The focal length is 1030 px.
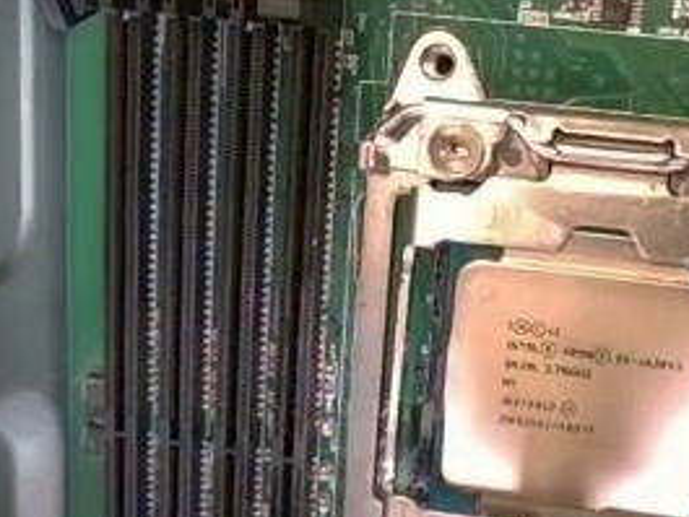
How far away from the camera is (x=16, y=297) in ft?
0.579

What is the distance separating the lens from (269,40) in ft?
0.537

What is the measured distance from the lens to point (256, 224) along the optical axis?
169 mm

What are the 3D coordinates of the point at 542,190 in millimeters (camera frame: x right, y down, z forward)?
(30, -10, 152)

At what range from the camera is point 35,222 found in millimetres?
178

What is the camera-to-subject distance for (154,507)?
187mm

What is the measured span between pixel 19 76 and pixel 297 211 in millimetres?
49

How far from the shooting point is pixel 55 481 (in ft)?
0.633

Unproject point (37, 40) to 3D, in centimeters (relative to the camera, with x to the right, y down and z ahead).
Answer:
(-4.8, -3.4, 17.2)

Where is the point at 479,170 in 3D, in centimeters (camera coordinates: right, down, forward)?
(2.1, -1.3, 15.5)

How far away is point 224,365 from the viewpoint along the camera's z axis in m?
0.176

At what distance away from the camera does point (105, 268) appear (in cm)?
17.8

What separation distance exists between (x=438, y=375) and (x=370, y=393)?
0.044 feet

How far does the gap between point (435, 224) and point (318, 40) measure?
3.3 cm

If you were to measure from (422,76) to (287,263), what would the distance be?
37mm

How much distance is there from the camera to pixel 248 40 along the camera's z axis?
0.164 meters

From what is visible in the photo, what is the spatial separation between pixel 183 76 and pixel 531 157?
5.7 cm

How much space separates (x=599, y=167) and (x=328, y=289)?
0.049 meters
